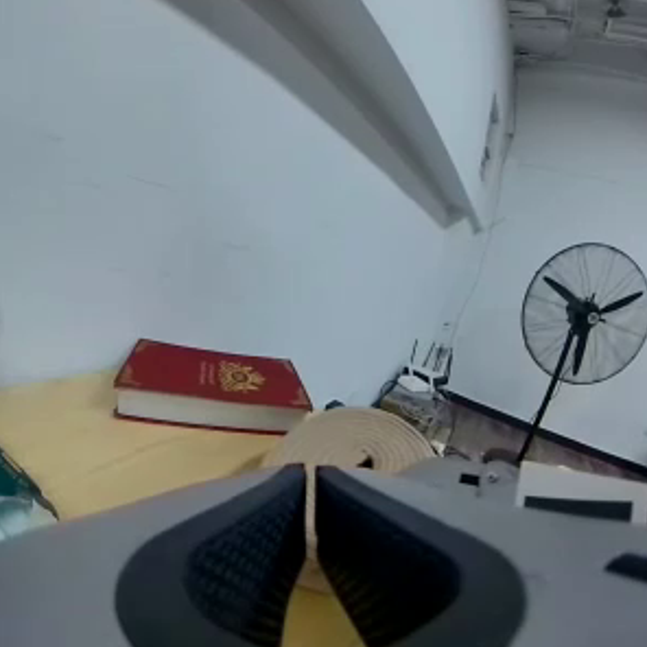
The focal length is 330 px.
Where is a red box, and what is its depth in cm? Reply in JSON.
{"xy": [210, 387], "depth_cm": 45.4}
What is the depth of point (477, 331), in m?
2.649
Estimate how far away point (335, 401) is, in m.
1.373
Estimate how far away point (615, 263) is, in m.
1.445
